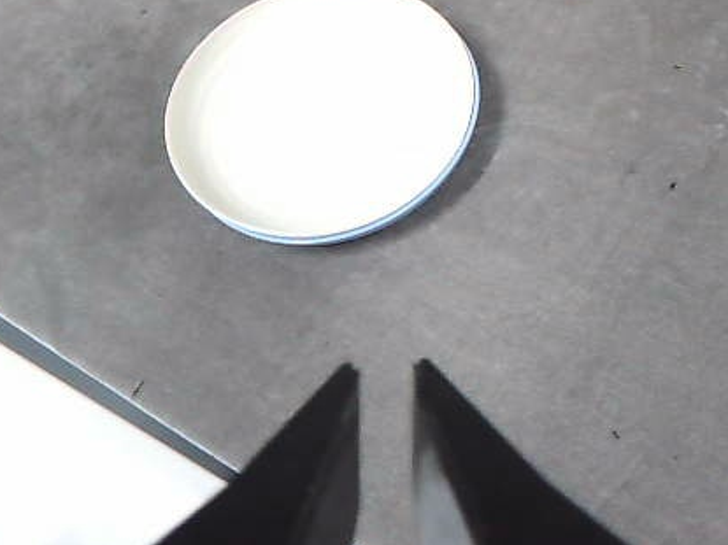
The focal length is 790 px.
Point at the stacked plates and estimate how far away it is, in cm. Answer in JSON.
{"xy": [320, 107], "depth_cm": 53.4}
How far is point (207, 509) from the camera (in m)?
0.081
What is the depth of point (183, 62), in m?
0.603
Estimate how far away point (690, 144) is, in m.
0.462
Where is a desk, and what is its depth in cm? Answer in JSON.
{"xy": [686, 221], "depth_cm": 43.7}
